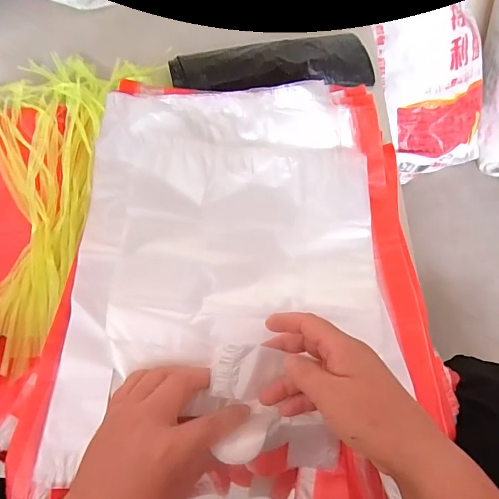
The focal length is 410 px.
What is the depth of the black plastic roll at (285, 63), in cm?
69.6
